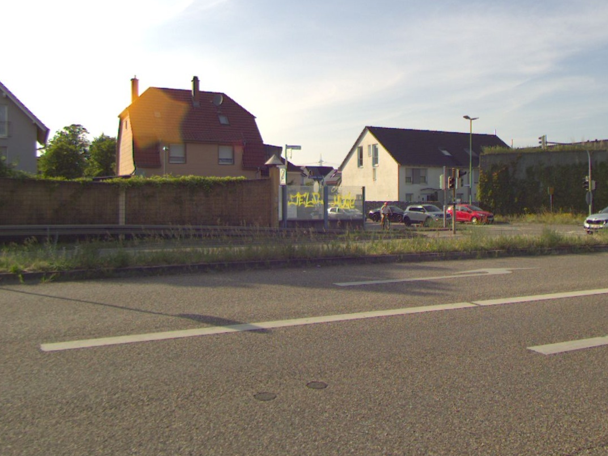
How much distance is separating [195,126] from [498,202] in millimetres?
29928

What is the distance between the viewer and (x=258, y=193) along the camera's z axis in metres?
23.0

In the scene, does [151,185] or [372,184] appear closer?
[151,185]

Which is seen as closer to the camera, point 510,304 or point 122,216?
point 510,304

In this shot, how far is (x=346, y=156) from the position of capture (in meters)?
69.5

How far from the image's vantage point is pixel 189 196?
2169 centimetres

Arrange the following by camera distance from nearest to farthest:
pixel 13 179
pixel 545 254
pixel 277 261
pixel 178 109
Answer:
pixel 277 261
pixel 545 254
pixel 13 179
pixel 178 109

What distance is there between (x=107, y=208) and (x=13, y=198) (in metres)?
3.01

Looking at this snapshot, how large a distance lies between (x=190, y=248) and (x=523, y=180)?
4902 centimetres

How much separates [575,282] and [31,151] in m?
37.6

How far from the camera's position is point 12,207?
19070 mm

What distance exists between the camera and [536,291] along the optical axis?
26.2ft

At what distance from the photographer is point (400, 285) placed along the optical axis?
8.42m

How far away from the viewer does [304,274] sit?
9194 millimetres

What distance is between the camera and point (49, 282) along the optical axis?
314 inches

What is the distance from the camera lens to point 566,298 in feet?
25.1

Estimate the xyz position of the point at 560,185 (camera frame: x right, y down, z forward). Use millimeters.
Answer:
(24171, -3888, 52018)

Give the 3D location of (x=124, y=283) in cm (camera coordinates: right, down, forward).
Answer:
(-253, 75, 804)

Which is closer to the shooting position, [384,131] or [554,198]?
[554,198]

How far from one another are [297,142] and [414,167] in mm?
34496

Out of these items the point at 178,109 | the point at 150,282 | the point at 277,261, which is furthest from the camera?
the point at 178,109

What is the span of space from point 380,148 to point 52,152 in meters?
44.8

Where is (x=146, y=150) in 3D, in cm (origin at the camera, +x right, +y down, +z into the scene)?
(-1170, -554, 4135)
